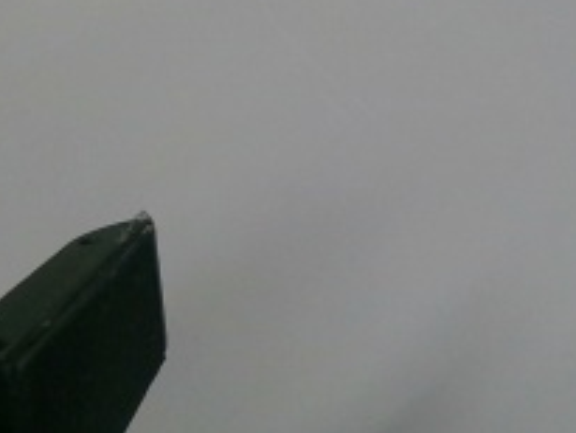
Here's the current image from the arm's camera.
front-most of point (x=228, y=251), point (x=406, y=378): Point (x=406, y=378).
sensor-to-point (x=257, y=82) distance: 26 cm.
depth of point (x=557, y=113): 22 cm.
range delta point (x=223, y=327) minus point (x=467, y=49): -7 cm.
